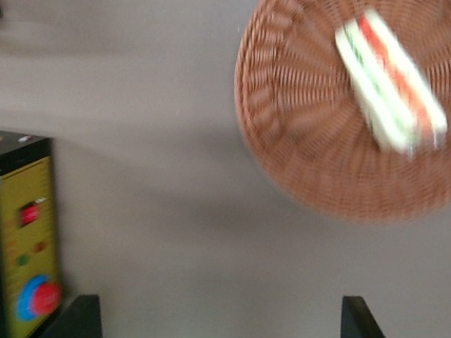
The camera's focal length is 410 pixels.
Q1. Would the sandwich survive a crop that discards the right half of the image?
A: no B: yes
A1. A

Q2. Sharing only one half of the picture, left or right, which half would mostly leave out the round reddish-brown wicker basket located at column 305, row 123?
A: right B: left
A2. B

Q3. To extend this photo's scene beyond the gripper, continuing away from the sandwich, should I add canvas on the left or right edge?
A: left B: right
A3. A

